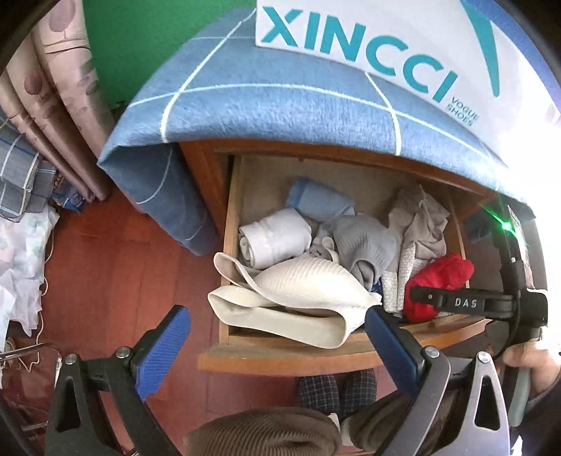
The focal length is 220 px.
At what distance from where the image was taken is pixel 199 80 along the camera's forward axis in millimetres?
116

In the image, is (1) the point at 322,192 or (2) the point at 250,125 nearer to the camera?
(2) the point at 250,125

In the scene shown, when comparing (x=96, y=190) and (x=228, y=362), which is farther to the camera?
(x=96, y=190)

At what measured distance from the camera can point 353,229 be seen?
27.6cm

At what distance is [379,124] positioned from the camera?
10.8 centimetres

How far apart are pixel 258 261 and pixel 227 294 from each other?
2.66 inches

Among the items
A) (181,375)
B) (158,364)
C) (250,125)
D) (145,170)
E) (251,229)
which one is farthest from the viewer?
(181,375)

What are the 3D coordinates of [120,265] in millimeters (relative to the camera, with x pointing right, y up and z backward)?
(-507, -81, -564)

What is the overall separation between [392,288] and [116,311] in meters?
0.73

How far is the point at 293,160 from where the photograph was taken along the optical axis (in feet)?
1.23

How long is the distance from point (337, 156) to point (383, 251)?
0.473 ft

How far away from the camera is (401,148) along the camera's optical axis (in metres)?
0.11

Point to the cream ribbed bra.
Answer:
[298, 284]

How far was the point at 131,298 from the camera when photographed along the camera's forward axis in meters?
0.54

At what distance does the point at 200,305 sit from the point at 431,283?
0.54 metres

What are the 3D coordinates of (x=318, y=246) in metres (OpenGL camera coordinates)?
(0.058, -0.008, -0.300)

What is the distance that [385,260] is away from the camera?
25.8 centimetres

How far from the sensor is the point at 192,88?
11.2 centimetres
